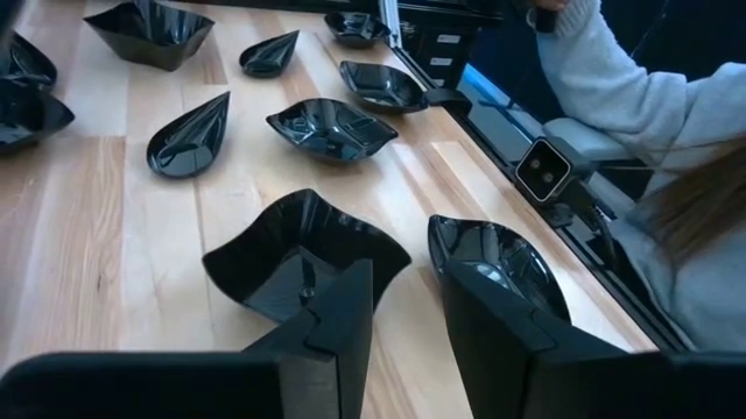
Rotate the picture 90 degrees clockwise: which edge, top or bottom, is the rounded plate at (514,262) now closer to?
bottom
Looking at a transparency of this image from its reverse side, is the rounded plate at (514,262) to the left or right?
left
